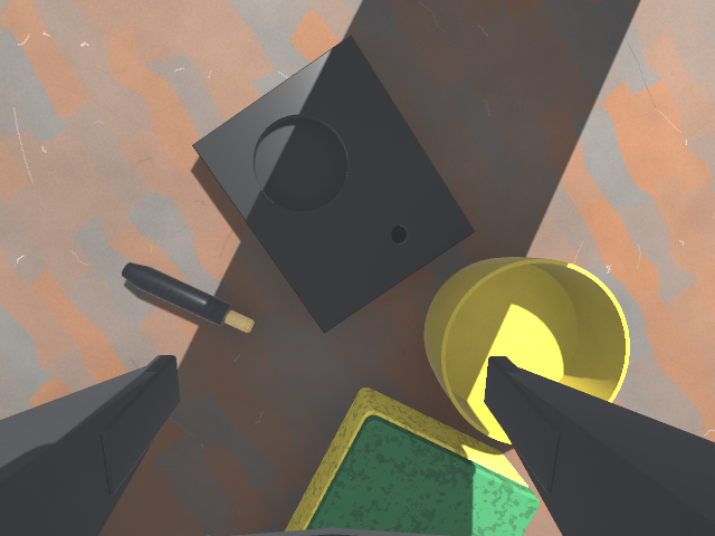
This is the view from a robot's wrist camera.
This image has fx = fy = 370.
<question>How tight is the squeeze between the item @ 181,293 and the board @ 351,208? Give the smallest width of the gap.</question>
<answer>About 0.021 metres</answer>
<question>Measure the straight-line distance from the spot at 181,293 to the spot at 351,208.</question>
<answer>About 0.071 metres</answer>
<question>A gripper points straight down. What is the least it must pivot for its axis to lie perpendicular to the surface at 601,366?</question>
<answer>About 89°</answer>
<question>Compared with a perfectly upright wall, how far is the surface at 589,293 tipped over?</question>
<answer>About 2°</answer>
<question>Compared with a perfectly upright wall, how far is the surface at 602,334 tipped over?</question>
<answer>About 2°</answer>
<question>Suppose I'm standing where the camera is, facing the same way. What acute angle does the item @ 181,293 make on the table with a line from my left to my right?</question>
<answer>About 26°</answer>
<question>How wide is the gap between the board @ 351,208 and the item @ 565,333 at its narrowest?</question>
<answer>About 0.011 metres</answer>
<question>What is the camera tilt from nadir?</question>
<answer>About 7°</answer>
